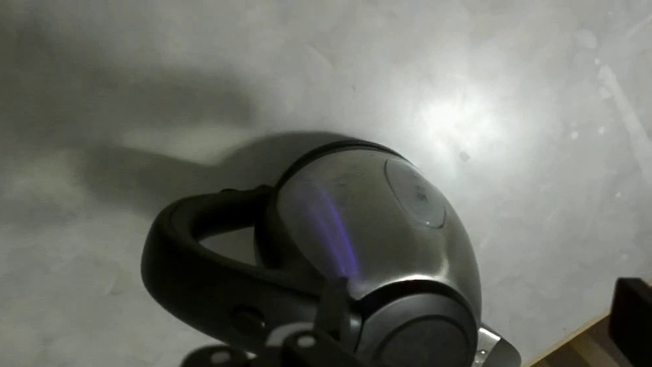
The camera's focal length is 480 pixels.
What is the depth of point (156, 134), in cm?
39.6
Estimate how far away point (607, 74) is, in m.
0.449
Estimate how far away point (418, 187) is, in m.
0.320
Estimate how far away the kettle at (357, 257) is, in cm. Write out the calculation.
Actual size ≈ 18.6 cm
Edges: (161, 212), (480, 286)
Size in the image = √((480 - 161)² + (286 - 212)²) = 327 px
Distance from the camera = focal length × actual size / size in the image = 480 × 18.6 / 327 = 27.3 cm
